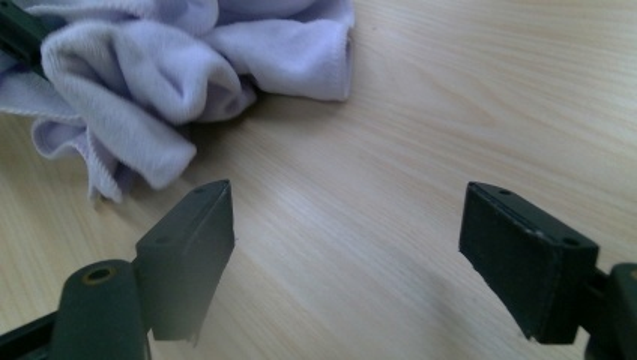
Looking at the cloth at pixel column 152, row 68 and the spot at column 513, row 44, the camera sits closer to the cloth at pixel column 152, row 68.
